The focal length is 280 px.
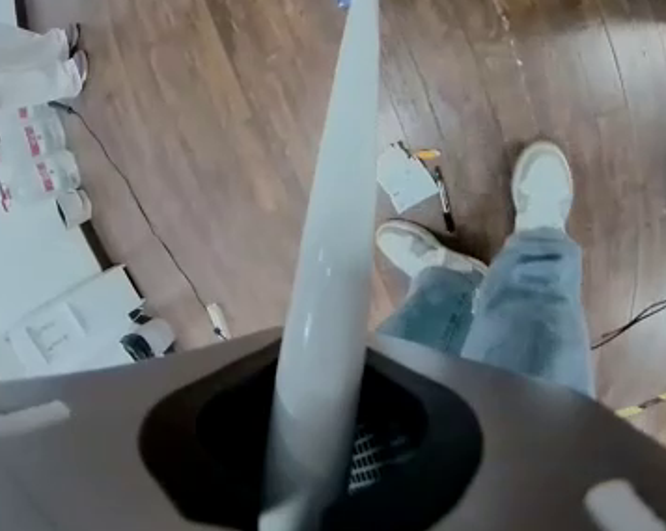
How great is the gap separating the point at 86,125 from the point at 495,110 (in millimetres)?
1761

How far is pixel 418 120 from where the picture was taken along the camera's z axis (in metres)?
0.46

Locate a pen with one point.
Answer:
[443,192]

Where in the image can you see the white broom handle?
(340, 202)

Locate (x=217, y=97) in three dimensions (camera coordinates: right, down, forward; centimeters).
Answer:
(-31.2, -43.0, 61.7)

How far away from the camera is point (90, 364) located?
63.04 inches

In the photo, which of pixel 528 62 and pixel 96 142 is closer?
pixel 528 62

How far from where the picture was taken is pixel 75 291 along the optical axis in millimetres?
1408

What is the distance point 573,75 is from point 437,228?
386 millimetres

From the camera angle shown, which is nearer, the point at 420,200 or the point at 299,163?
the point at 420,200

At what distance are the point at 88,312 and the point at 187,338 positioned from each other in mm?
648

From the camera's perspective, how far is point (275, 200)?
72.6cm

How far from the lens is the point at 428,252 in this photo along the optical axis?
601mm

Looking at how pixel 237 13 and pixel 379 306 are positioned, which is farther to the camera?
pixel 379 306

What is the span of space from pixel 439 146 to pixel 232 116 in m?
0.52

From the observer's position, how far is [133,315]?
185.4cm

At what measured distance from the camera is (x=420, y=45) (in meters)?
0.38

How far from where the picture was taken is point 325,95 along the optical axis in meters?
0.50

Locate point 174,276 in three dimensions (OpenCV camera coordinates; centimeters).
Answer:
(-78.0, 8.5, 131.2)
